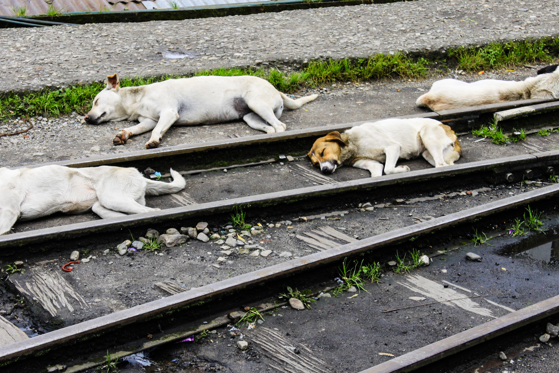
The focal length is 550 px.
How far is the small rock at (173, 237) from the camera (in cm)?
455.9
